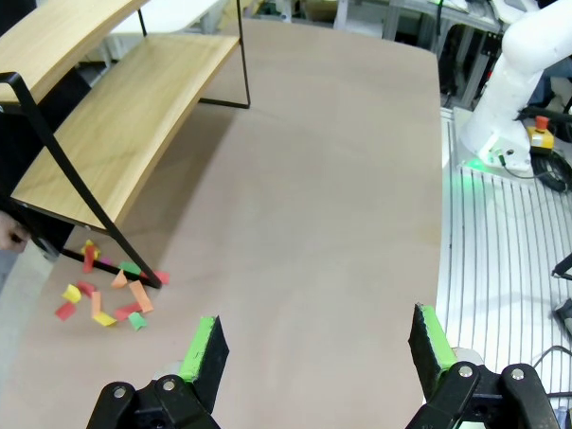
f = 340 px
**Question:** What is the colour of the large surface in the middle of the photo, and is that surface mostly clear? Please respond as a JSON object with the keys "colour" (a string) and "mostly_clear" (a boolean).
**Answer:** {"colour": "light brown", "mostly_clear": true}

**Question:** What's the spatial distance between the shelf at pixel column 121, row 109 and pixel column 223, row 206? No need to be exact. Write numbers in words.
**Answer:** Nine inches

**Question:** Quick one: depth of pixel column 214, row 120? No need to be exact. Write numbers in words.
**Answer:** Twenty-six inches

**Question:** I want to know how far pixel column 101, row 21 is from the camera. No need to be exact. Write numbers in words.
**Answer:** Ten inches

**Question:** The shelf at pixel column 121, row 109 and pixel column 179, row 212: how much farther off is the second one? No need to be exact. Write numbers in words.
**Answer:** Four inches

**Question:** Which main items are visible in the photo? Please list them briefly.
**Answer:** Wooden shelf with black frame, coloured scraps, white robot arm, black and green gripper fingers

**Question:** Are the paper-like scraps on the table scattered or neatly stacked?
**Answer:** Scattered in a loose cluster

